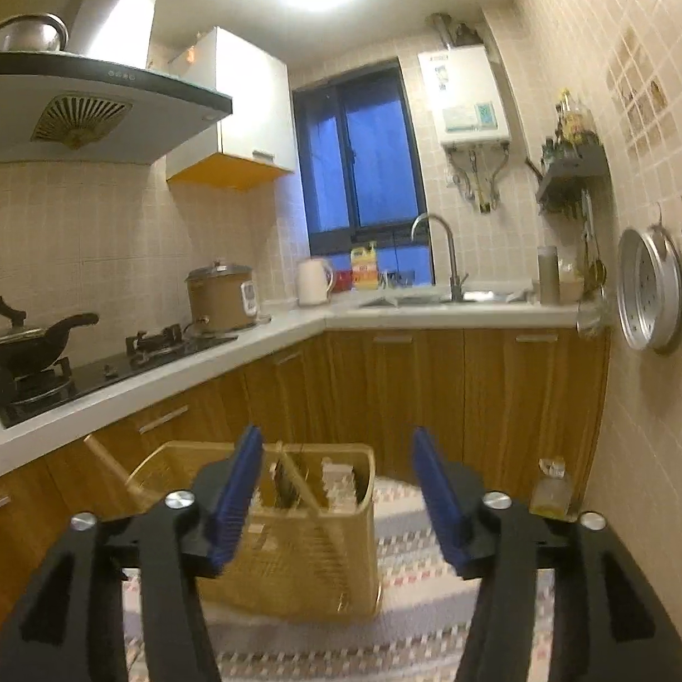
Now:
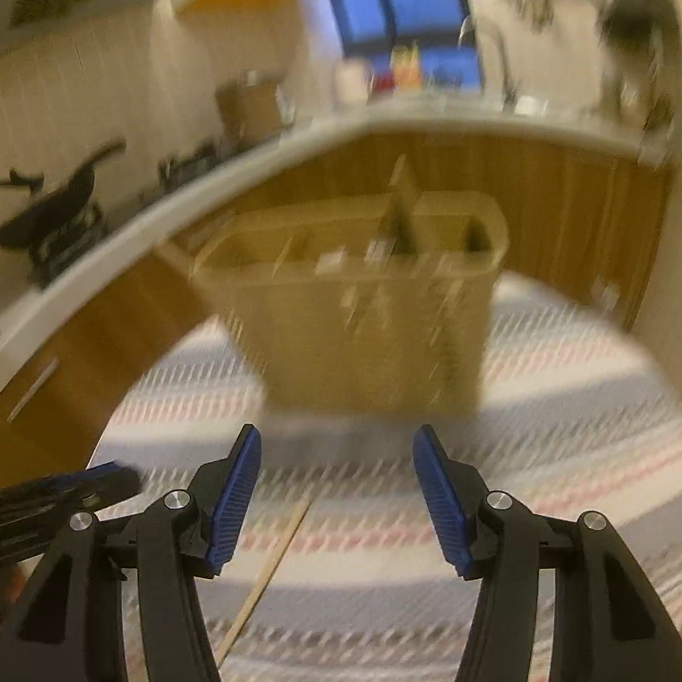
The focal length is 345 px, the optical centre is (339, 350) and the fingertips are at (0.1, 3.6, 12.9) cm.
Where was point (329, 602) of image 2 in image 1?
out of view
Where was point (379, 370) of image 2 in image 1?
[277, 585]
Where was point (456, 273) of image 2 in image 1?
[332, 517]
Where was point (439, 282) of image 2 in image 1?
[322, 524]
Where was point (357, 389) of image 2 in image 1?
[262, 595]
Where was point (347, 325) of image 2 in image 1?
[251, 547]
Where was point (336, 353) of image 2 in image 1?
[243, 566]
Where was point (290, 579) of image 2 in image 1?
out of view
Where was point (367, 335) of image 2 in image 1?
[266, 557]
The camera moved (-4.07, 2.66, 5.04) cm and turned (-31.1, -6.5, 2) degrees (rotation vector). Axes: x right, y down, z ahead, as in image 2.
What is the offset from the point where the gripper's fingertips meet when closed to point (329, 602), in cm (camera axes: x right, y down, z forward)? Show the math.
In image 1: out of view, so can't triangulate
Depth by eye ~ 18.3 cm
Right of the camera ~ -0.7 cm
Down from the camera ~ 16.7 cm
Offset = (right, down, depth) - fingertips = (-0.7, 16.7, 18.3) - (0.1, 3.6, 12.9) = (-0.8, 13.1, 5.4) cm
Between the fingers? no
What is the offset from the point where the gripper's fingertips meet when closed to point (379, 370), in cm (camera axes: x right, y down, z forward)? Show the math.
In image 1: (277, 585)
Lens distortion: too large to triangulate
Depth by eye ~ 23.1 cm
Right of the camera = (x - centre x) * depth / focal length = (379 - 339) * 23.1 / 345 = 2.7 cm
Down from the camera = (y - centre y) * depth / focal length = (370 - 350) * 23.1 / 345 = 1.3 cm
Offset = (right, down, depth) - fingertips = (2.7, 1.3, 23.1) - (0.1, 3.6, 12.9) = (2.6, -2.3, 10.2) cm
Between the fingers? no
